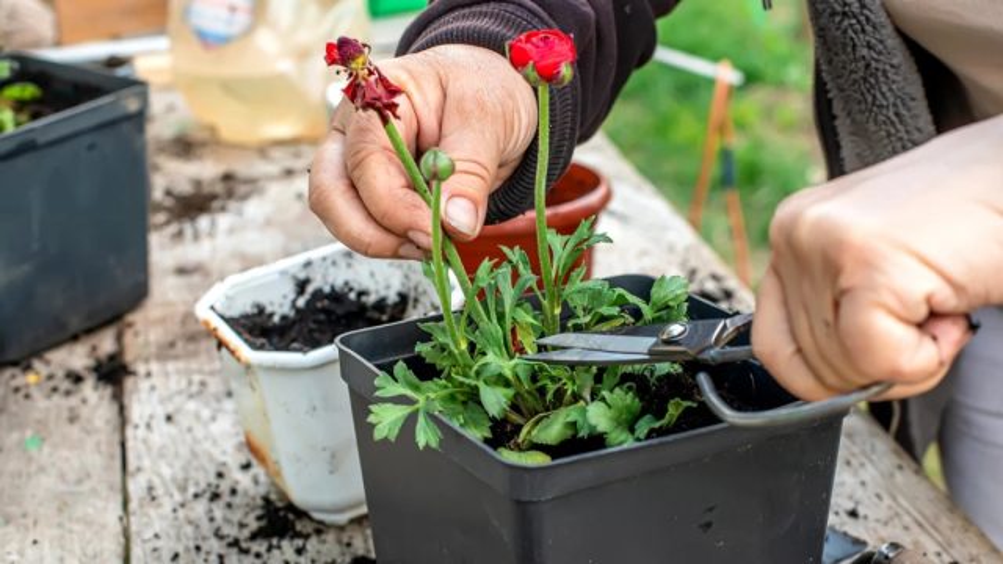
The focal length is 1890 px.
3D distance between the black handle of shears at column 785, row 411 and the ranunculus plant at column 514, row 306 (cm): 16.7
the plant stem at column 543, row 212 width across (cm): 0.4
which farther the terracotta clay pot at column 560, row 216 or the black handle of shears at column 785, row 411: terracotta clay pot
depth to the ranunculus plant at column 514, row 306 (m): 0.826
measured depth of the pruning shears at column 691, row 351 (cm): 75.4
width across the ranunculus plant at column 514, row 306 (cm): 13.6
